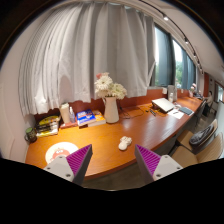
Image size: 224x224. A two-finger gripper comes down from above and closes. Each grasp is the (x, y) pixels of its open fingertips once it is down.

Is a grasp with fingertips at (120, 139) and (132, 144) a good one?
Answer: Yes

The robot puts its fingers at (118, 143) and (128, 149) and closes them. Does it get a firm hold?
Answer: Yes

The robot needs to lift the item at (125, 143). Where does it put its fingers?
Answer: [[118, 142], [129, 146]]

